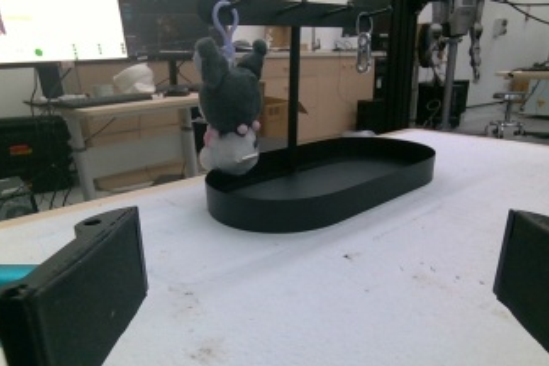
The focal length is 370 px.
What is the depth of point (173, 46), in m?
1.82
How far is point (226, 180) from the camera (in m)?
0.40
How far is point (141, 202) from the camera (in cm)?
38.9
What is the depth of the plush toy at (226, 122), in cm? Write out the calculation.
True span ≈ 10.0 cm
Endpoints: (223, 169), (230, 63)
Span in the image = √((230 − 223)² + (169 − 63)²) = 106 px
Depth = focal length × true span / span in the image = 370 × 10.0 / 106 = 34.9 cm
